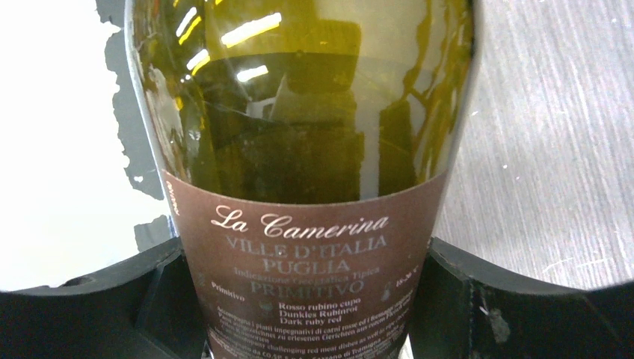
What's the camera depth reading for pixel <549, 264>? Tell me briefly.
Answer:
The z-distance from the camera to pixel <549, 264> is 228 millimeters.
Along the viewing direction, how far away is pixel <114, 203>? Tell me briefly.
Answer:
The distance between the lens and pixel <114, 203> is 331 millimeters.
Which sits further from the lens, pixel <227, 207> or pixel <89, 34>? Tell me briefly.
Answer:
Between pixel <227, 207> and pixel <89, 34>, the one that lies farther from the camera is pixel <89, 34>.
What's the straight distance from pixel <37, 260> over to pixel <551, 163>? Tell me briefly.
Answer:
From pixel <37, 260> to pixel <551, 163> it is 510 millimeters.
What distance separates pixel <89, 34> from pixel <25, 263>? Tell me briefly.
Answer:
The distance from pixel <89, 34> to pixel <25, 263> is 267 millimeters.
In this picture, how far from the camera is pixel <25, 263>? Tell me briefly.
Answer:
Looking through the camera, pixel <25, 263> is about 367 millimeters away.
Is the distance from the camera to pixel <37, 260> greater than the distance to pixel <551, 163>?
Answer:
Yep
